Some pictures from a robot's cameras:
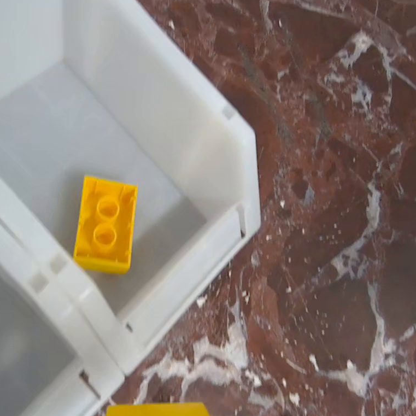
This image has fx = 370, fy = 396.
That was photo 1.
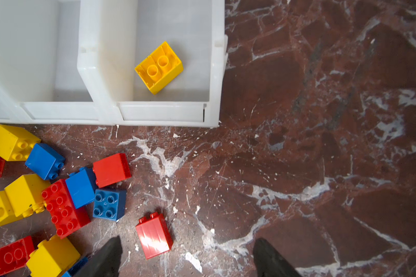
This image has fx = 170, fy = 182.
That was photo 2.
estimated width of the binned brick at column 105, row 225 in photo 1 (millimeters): 32
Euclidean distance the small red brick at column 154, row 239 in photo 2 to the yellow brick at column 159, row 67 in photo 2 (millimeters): 191
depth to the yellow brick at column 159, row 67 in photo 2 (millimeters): 210
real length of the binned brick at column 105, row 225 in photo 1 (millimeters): 51
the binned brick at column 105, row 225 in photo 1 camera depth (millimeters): 211
